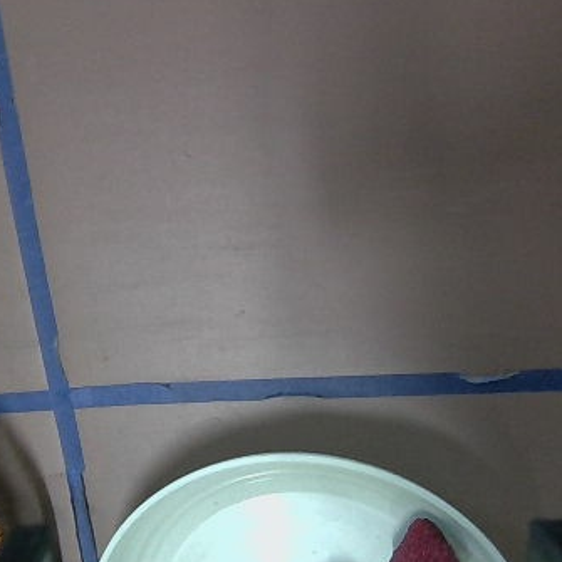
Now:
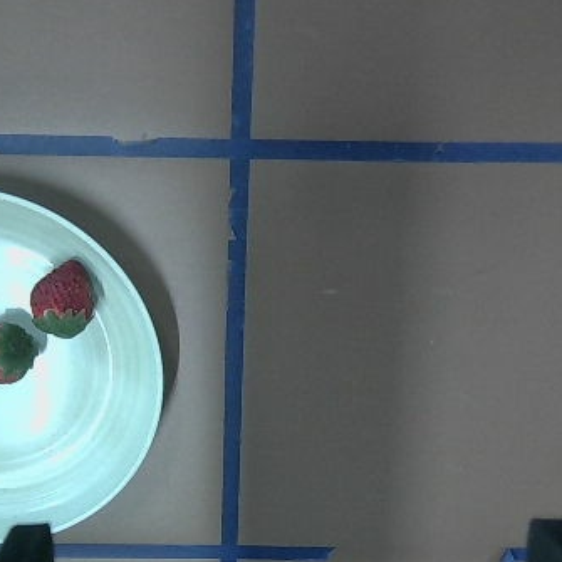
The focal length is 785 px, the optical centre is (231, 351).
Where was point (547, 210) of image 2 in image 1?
out of view
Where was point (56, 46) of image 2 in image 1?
[392, 276]
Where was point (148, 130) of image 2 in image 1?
[507, 362]
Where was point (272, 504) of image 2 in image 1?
out of view
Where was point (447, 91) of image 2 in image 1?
out of view
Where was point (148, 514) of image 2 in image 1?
out of view
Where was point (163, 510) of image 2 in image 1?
out of view
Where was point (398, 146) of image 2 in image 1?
out of view
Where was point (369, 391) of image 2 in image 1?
out of view
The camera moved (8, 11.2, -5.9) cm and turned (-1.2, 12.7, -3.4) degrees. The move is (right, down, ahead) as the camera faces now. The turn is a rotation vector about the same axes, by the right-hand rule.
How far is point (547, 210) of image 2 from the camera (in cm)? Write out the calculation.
Match in image 1: out of view, so can't triangulate
Estimated depth ≈ 40.4 cm
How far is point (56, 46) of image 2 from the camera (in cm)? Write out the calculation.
Match in image 1: (392, 276)
Lens distortion: small
Corrected for the turn = (392, 276) rotated by (1.2, -12.7, 3.4) degrees = (221, 265)
Parallax in y = 265 − 46 = 219 px
Pixels from centre = 265 − 351 = -86 px
Depth = (focal length × move down − pixels from centre × move ahead) / parallax = (785 × 11.2 − (-86) × (-5.9)) / 219 = (8792 − 507.4) / 219 = 8284.6 / 219 = 37.8 cm
